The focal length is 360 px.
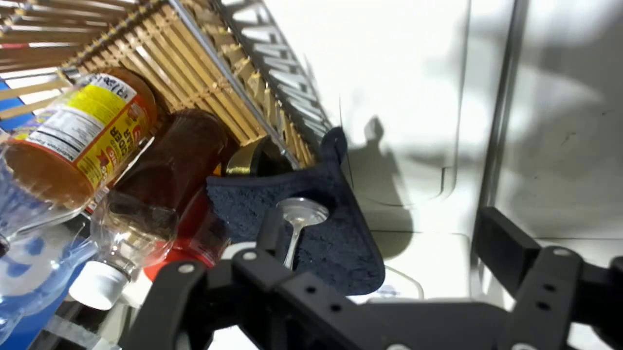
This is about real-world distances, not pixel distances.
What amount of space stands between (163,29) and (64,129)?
0.374ft

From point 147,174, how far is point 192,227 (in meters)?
0.083

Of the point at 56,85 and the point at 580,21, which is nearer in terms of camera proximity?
the point at 580,21

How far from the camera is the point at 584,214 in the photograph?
37.3 centimetres

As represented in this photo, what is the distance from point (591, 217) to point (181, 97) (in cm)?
43.6

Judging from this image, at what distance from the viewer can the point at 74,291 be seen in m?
0.245

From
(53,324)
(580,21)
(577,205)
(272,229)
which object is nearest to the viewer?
(272,229)

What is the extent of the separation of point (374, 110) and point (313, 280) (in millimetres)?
251

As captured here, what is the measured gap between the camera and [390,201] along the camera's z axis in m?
0.402

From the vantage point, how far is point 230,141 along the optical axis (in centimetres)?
36.9

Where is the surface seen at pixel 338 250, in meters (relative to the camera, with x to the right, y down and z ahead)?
(0.020, 0.063, 0.303)

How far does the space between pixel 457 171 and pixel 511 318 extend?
0.996 ft

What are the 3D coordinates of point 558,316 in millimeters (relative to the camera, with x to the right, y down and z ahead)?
(56, 32, 82)

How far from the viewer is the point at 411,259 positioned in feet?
1.424

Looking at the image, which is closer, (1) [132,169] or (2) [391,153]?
(1) [132,169]

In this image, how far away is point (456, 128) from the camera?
322 millimetres

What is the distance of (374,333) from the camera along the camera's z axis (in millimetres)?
74

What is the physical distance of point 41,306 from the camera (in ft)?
1.232

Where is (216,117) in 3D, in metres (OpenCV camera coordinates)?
(-0.097, -0.059, 0.355)

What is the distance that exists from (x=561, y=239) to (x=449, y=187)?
157 mm

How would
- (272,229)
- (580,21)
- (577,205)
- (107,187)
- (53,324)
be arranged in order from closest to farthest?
1. (272,229)
2. (580,21)
3. (107,187)
4. (577,205)
5. (53,324)

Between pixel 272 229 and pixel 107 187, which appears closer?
pixel 272 229

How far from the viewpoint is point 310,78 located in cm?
31.5
